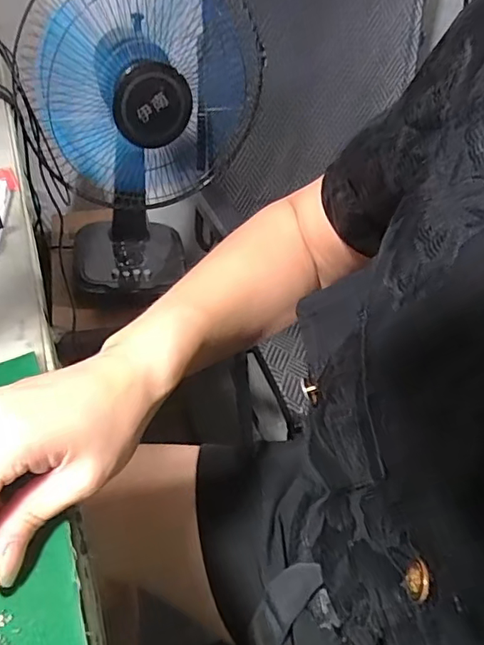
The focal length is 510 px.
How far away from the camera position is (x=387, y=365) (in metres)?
0.218

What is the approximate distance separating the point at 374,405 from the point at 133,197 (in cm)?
61.2

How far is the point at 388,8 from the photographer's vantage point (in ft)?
3.668

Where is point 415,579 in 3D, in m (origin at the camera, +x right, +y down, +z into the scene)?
(0.057, 0.087, 0.176)

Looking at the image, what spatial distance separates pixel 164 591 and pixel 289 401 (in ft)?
1.363

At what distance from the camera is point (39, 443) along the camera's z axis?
0.210 m

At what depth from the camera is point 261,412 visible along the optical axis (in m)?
1.293

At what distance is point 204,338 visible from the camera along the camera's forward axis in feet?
1.003

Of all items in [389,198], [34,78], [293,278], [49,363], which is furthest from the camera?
[34,78]

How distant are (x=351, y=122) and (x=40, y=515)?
116.4cm

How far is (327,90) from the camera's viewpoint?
1146mm

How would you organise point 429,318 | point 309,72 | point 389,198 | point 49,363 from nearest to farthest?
point 429,318, point 389,198, point 49,363, point 309,72

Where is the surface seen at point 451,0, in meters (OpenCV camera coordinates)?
(0.478, -0.747, 1.304)

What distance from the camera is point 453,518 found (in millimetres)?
168

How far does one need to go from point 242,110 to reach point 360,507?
645 mm

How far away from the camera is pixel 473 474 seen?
0.563ft

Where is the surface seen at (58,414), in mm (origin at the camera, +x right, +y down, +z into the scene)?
(-83, 42, 221)

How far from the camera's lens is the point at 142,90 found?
63.6cm

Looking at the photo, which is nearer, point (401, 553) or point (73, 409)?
point (401, 553)

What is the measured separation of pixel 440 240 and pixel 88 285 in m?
0.698

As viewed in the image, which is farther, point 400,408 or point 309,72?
point 309,72

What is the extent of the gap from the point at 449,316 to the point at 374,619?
0.387 feet
